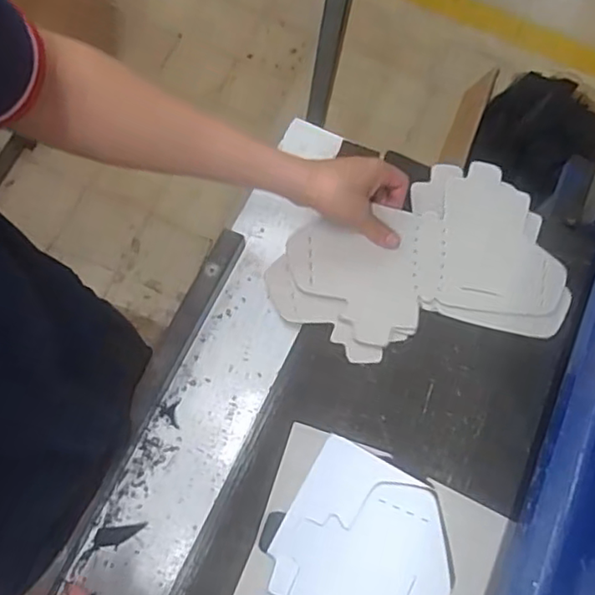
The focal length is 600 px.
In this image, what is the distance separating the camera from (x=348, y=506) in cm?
56.6

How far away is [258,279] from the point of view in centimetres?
66.1

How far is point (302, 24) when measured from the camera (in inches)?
78.24

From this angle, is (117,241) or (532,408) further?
(117,241)

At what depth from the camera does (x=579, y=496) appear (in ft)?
1.439

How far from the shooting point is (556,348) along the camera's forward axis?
0.633 m

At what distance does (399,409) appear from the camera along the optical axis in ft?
1.976

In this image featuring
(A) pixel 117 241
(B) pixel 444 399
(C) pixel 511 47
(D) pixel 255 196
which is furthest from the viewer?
(C) pixel 511 47

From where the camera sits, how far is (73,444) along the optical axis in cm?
41.7

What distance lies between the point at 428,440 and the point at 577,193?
379 mm

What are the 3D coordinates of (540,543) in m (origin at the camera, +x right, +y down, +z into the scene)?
(0.180, 0.183, 0.448)

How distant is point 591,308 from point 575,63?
5.506 ft

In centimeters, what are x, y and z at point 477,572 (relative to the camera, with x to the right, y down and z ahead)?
(16.6, 25.3, 55.7)

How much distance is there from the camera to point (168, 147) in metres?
0.504

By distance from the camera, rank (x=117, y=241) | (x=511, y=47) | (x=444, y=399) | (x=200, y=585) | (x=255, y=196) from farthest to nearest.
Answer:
(x=511, y=47) → (x=117, y=241) → (x=255, y=196) → (x=444, y=399) → (x=200, y=585)

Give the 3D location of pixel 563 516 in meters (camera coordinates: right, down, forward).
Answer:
(0.195, 0.161, 0.442)

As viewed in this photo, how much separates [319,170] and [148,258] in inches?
48.19

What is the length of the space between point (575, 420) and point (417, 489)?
0.543ft

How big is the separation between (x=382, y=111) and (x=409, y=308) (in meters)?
1.458

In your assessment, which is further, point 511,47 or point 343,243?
point 511,47

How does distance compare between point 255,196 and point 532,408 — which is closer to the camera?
point 532,408

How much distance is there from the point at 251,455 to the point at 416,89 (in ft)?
5.177

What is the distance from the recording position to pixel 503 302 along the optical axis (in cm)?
63.7
